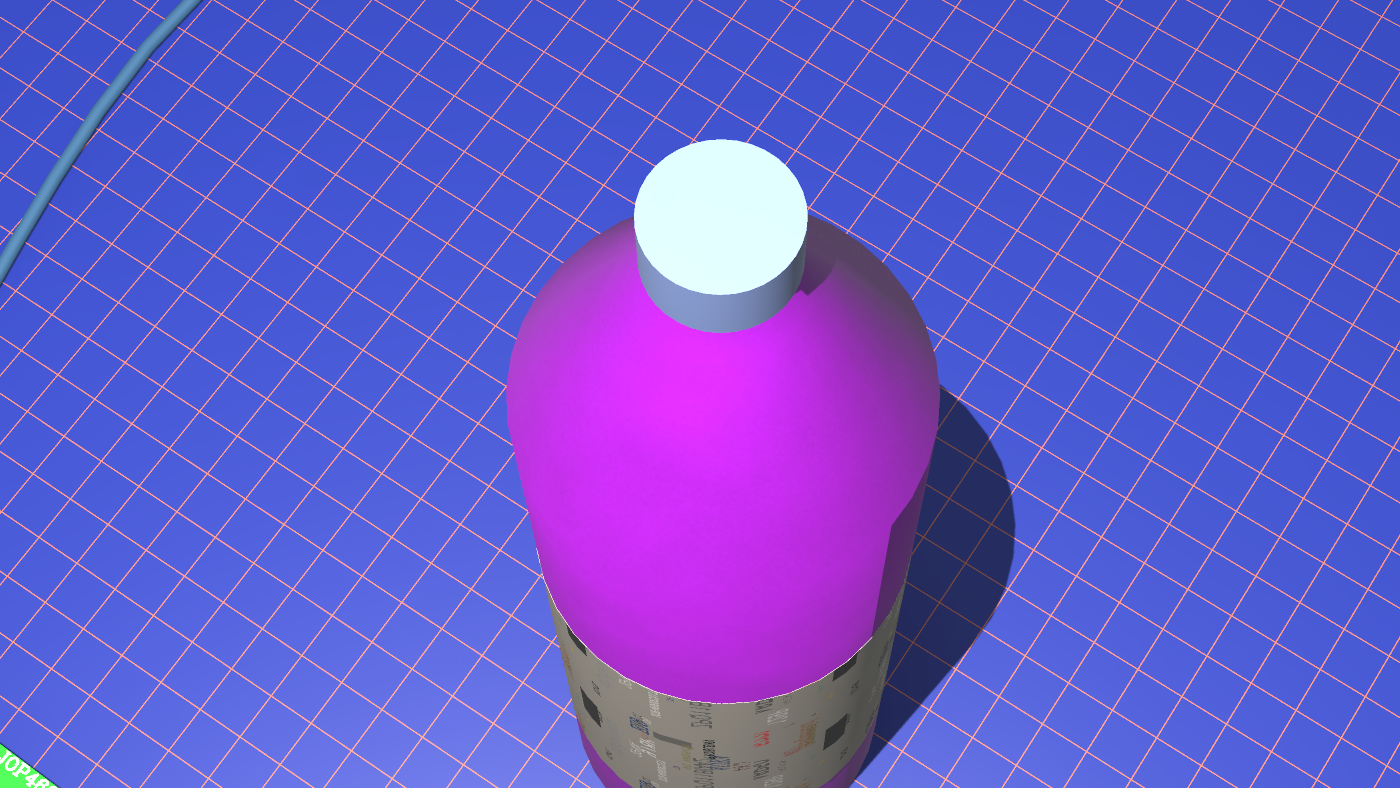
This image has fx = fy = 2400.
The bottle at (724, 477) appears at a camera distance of 45 centimeters.
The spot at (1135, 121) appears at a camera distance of 77 centimeters.
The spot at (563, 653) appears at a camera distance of 60 centimeters.
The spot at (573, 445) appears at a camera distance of 46 centimeters.
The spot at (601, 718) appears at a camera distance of 60 centimeters.
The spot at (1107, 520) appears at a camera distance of 72 centimeters.
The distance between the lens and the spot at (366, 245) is 76 centimeters.
